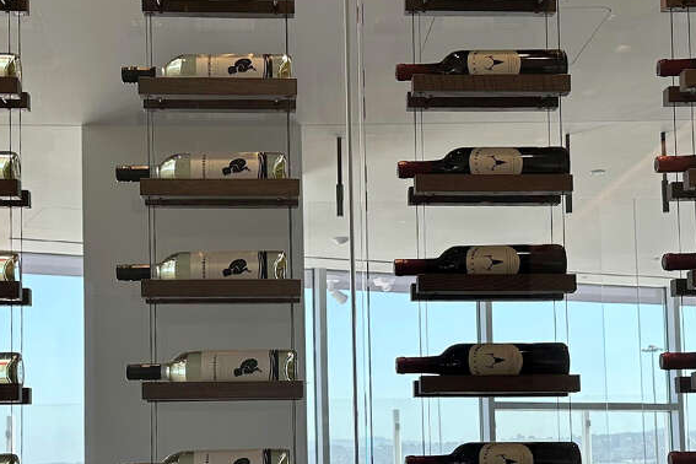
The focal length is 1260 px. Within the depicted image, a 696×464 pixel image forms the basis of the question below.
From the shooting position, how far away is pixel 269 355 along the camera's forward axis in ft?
6.18

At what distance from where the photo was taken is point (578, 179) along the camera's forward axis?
2.07 m

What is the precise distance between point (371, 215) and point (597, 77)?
0.45 metres

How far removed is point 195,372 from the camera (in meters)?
1.88

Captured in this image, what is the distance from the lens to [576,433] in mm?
2059

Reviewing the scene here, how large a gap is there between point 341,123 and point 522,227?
1.09ft

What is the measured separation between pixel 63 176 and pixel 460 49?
0.66m

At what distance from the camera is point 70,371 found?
1.98 metres

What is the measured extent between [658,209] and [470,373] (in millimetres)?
461

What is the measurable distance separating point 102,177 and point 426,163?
51 cm

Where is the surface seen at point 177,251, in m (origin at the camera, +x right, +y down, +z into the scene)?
(-0.27, 0.03, 1.96)

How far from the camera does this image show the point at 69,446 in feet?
6.47

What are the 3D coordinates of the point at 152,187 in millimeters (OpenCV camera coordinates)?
(-296, -68, 1900)

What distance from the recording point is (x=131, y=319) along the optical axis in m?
1.99

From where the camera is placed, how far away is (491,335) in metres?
1.97

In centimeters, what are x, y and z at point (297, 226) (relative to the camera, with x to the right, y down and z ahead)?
(-8, -1, 204)

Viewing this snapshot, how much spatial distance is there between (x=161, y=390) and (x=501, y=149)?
2.08 ft

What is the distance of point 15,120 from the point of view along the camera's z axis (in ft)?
6.50
